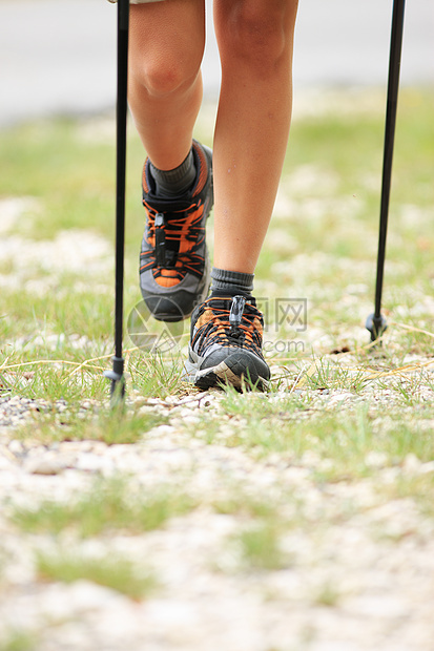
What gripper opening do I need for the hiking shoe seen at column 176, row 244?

My estimate is 0.09 m.

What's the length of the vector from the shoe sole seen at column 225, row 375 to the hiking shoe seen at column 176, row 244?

That's roughly 0.27 m.

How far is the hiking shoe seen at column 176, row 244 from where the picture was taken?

Close to 1.54 m.

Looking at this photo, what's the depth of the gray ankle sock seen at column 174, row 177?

It's about 1.53 m away.

